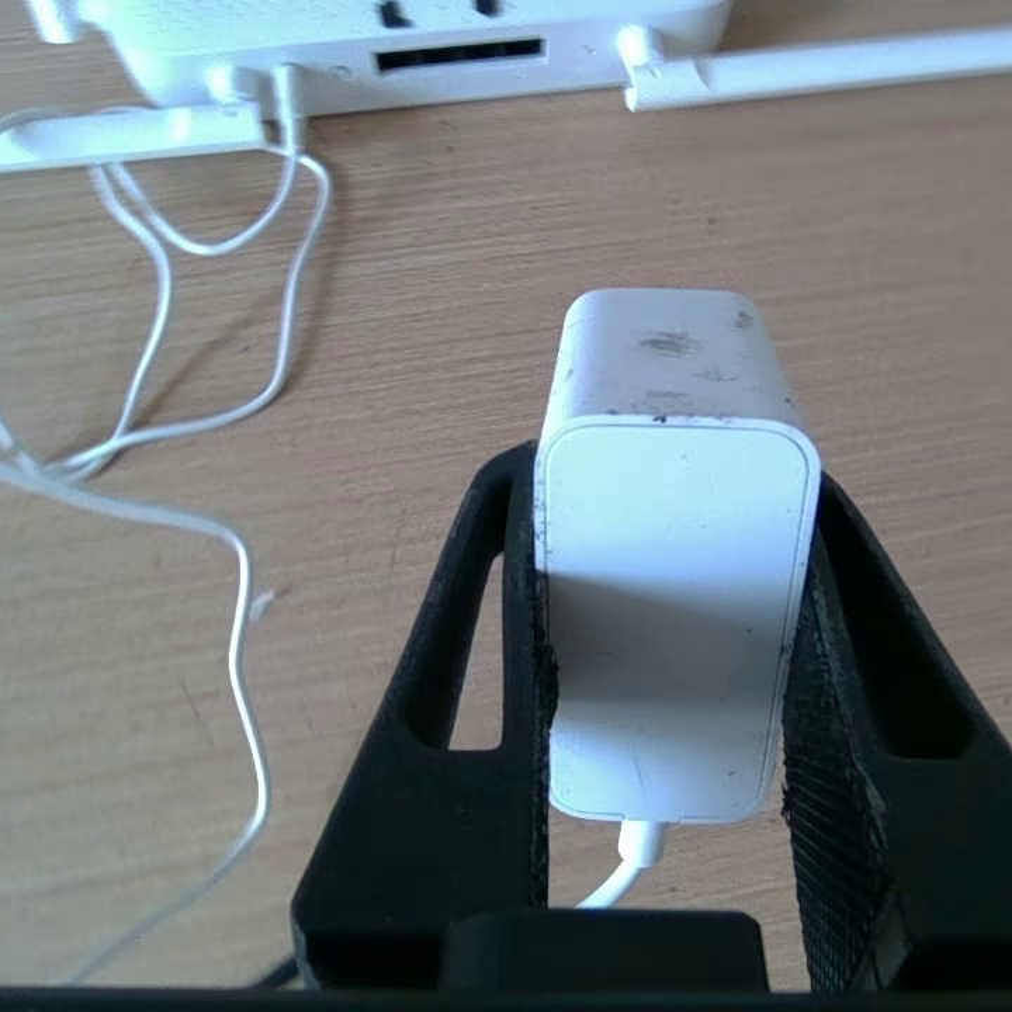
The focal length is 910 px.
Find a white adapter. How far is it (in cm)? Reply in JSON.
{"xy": [676, 454], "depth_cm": 9.6}
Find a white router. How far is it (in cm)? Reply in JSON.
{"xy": [395, 54], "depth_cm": 29.9}
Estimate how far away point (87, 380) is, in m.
0.279
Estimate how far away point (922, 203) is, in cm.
32.4
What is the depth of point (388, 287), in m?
0.296
